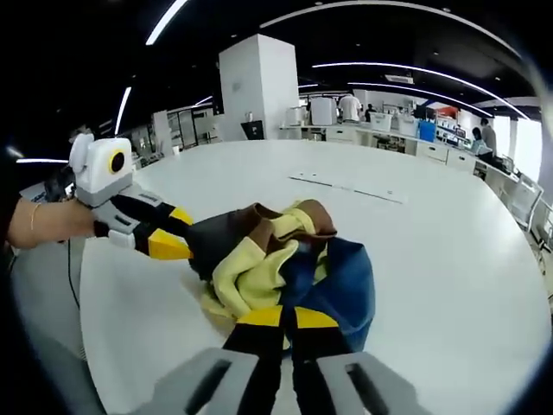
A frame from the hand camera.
farther one between the thin pale strip at pixel (351, 187) and the garment at pixel (285, 264): the thin pale strip
closest to lens, pixel (366, 297) or pixel (159, 130): pixel (366, 297)
distance camera to pixel (272, 274): 12.8cm
